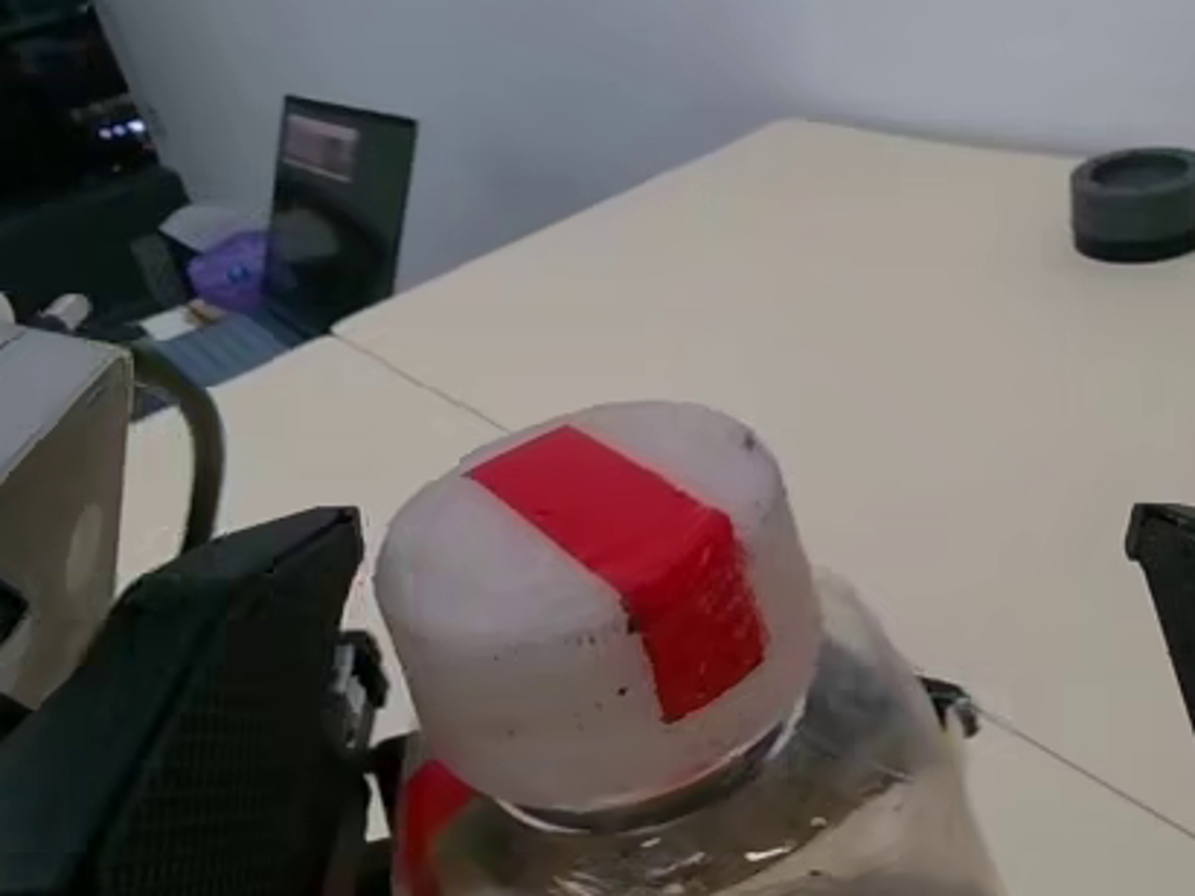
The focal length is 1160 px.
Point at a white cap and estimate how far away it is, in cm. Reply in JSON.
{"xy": [597, 592], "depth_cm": 8.7}
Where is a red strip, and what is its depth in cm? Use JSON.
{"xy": [667, 551], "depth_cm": 8.8}
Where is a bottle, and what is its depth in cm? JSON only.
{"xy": [676, 754], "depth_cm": 9.4}
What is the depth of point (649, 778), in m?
0.094
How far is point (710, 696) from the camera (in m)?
0.092
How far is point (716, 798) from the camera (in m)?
0.100
